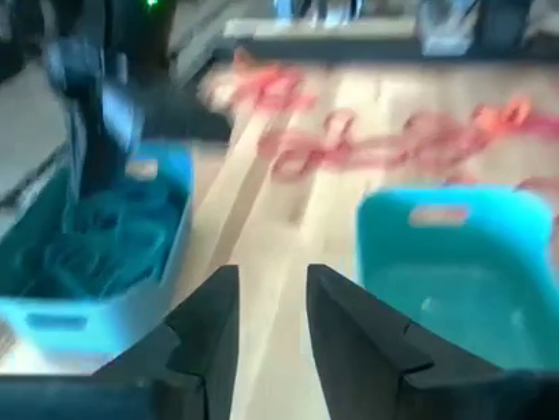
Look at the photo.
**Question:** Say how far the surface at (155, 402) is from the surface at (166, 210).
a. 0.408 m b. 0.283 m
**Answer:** b

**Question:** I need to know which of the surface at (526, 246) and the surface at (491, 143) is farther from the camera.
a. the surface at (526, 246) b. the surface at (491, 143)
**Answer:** b

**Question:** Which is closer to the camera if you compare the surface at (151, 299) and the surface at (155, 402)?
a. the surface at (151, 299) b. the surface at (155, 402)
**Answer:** b

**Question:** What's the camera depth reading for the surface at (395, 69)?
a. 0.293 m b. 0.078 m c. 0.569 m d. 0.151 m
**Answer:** c

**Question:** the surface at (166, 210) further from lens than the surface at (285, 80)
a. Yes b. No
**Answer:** b

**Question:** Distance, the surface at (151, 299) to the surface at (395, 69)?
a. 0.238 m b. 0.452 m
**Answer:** b

